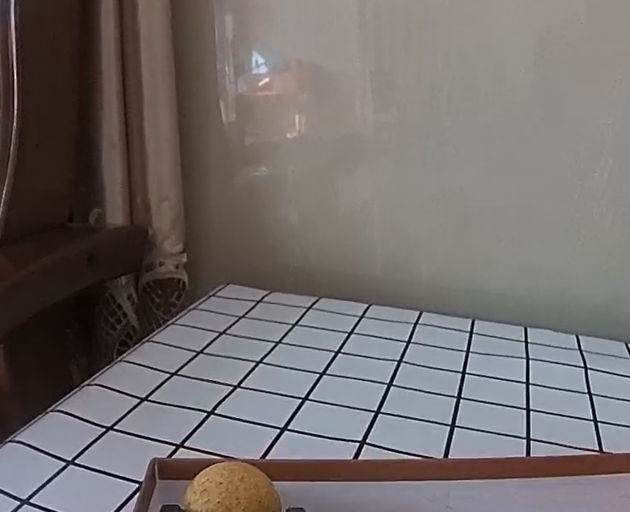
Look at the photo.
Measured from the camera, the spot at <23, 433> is thirty-three centimetres away.
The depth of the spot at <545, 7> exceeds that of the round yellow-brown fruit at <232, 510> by thirty-eight centimetres.
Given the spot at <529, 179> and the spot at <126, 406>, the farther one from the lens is the spot at <529, 179>.
